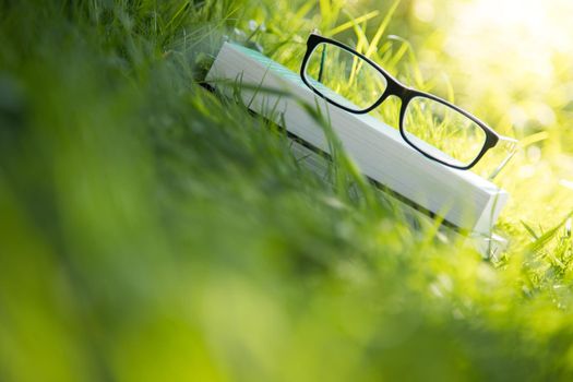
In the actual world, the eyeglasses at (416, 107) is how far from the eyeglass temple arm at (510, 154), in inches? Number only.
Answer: 5.1
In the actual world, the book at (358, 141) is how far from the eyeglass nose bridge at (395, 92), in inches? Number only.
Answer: 3.0
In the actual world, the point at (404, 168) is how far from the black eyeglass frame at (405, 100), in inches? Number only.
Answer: 3.4
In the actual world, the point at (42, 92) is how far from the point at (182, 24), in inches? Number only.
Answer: 11.5
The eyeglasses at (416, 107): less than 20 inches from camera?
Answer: No.
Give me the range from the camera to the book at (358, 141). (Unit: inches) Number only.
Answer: 21.5
